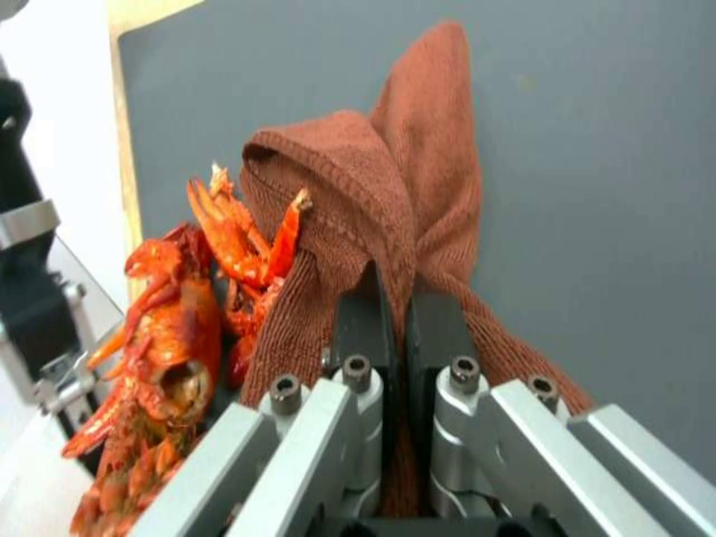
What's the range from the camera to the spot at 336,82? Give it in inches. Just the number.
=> 10.1
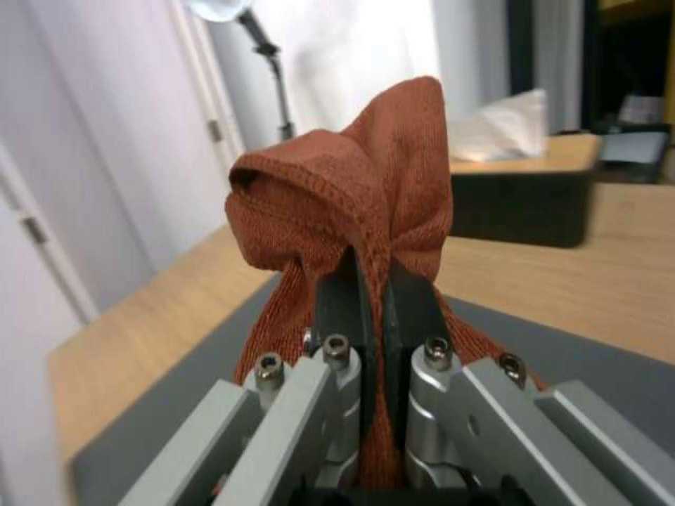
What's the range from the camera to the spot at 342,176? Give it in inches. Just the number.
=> 5.1
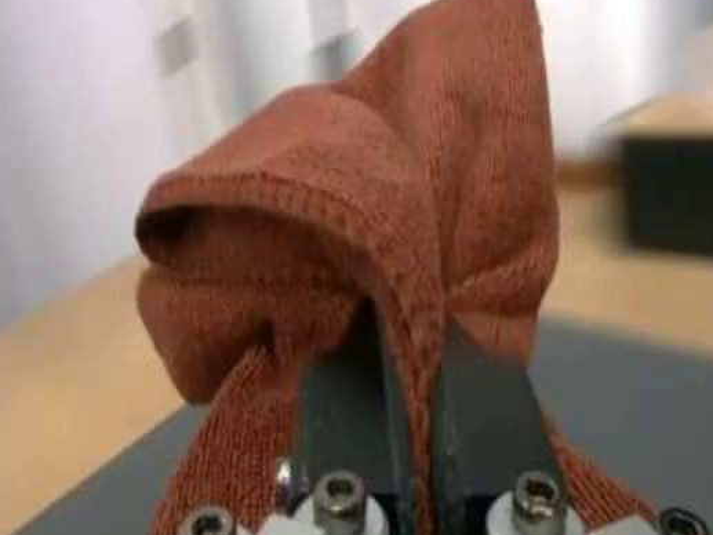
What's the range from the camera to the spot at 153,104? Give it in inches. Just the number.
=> 38.9
